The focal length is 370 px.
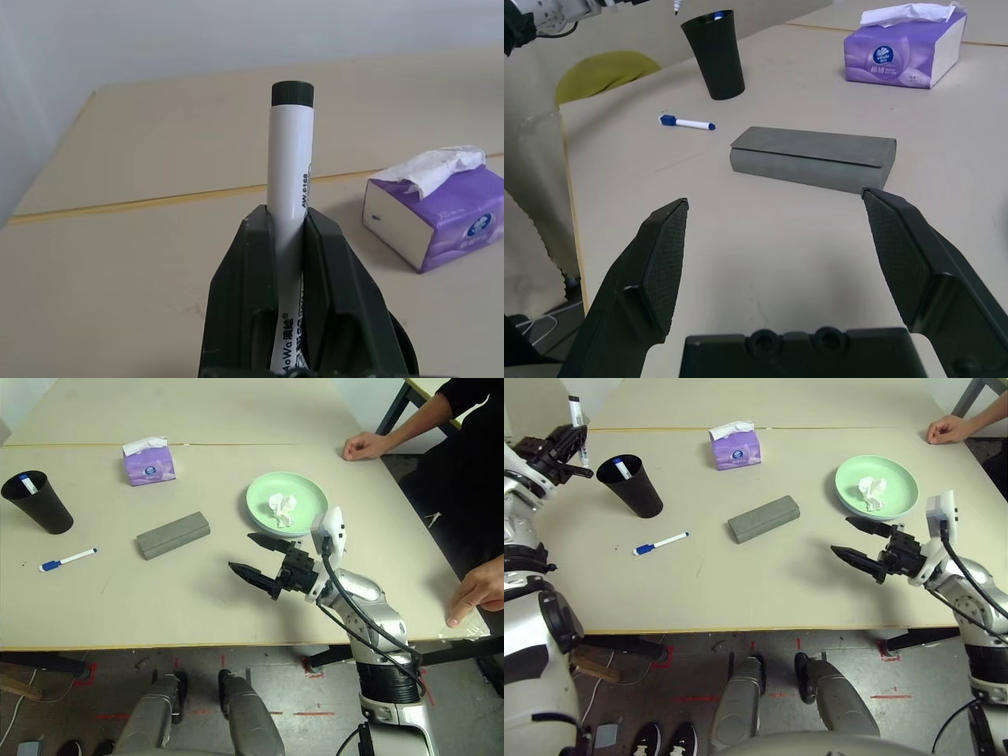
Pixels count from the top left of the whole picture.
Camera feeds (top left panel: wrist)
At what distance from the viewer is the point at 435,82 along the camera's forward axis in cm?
80.5

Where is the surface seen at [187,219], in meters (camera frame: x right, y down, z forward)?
(-0.081, 0.038, 0.454)

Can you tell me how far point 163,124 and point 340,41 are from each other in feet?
1.839

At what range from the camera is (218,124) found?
2.275ft

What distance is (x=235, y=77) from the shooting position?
93.3 centimetres

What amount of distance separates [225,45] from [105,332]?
0.787 metres

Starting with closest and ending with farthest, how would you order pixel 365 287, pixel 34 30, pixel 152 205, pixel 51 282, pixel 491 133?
pixel 365 287 < pixel 51 282 < pixel 152 205 < pixel 491 133 < pixel 34 30

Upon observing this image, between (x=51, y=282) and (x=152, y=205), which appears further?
(x=152, y=205)

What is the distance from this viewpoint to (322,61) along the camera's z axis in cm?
101.1

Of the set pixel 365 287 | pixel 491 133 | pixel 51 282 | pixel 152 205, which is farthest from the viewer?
pixel 491 133

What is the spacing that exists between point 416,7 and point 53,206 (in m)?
1.003

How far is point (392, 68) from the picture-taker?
907 mm

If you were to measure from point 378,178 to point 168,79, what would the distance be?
28.95 inches

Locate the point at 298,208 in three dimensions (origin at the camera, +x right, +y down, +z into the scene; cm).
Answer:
(1.5, 0.7, 12.2)

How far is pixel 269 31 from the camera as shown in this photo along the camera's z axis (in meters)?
0.941

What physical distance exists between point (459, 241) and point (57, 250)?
434 mm

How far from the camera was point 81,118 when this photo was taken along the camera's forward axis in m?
0.778

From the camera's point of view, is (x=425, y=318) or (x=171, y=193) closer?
(x=425, y=318)

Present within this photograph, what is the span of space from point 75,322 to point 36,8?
785 mm

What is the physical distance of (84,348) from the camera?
1.027ft

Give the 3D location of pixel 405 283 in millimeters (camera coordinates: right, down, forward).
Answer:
(146, 90, 344)

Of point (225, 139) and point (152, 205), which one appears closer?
point (152, 205)

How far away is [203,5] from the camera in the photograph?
0.883 meters
